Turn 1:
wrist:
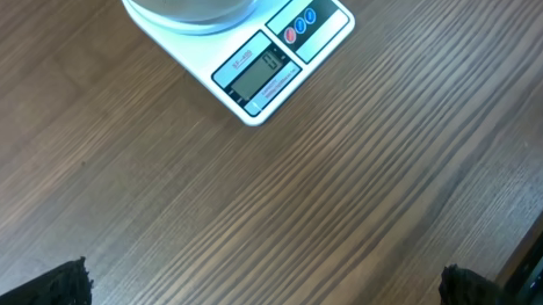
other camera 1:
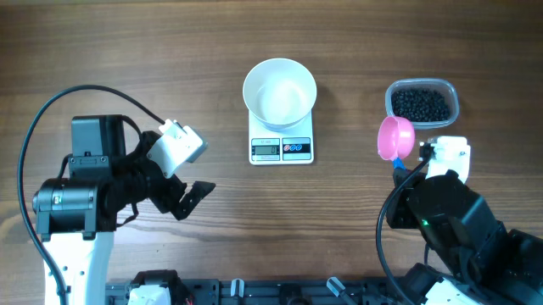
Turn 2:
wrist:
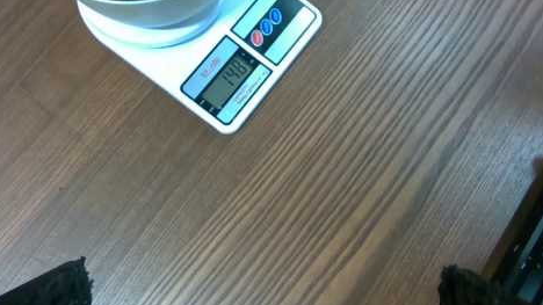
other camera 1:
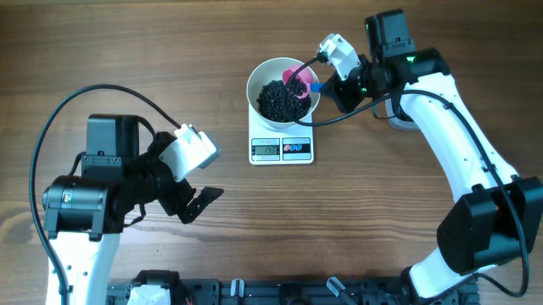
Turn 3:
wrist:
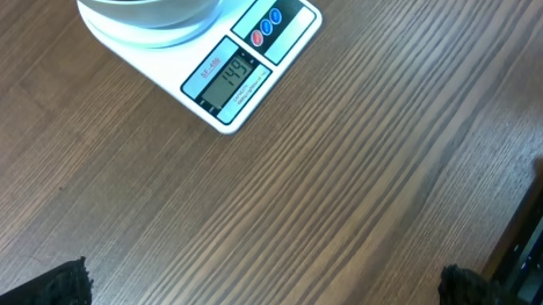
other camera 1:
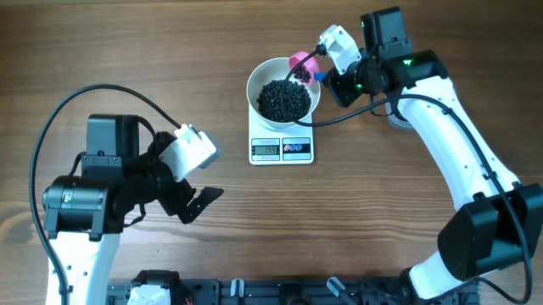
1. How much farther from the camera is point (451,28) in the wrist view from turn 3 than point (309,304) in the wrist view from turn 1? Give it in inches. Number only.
2.1
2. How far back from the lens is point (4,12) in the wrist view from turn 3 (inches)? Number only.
14.4
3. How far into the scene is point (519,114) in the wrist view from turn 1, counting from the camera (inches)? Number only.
14.7
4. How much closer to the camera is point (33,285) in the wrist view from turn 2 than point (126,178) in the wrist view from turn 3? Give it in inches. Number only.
10.1
